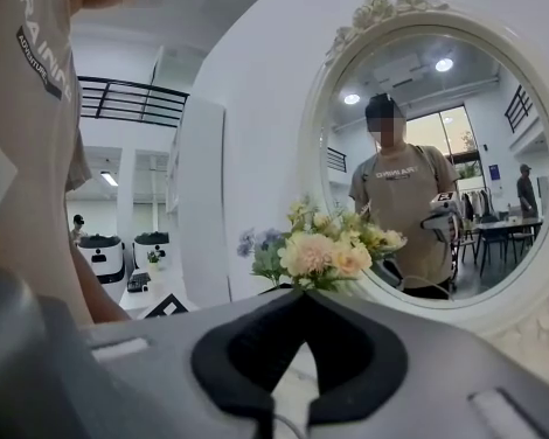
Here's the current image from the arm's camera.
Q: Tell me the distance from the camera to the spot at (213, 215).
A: 101.5 cm.
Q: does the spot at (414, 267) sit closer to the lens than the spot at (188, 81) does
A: Yes.
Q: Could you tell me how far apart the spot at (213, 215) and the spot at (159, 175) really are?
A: 397.0 cm.
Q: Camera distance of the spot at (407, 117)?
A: 25.0 cm.
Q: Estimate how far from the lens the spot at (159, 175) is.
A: 396.0 cm.
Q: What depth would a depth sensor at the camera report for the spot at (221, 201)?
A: 104.5 cm.
